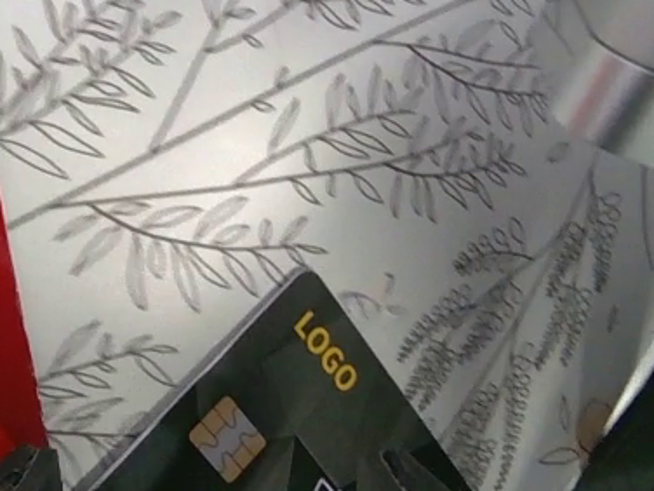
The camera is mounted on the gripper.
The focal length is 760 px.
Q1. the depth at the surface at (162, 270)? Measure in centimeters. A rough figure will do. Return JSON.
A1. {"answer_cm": 10}

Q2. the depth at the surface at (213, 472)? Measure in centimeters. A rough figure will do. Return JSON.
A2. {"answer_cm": 11}

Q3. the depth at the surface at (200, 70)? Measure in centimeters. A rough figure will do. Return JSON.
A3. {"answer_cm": 10}

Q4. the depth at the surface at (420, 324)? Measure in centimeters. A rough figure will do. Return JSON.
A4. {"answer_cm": 13}

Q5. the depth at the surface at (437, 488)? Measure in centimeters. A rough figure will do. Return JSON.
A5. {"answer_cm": 8}

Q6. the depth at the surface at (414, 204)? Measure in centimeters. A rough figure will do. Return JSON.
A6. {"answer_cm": 13}

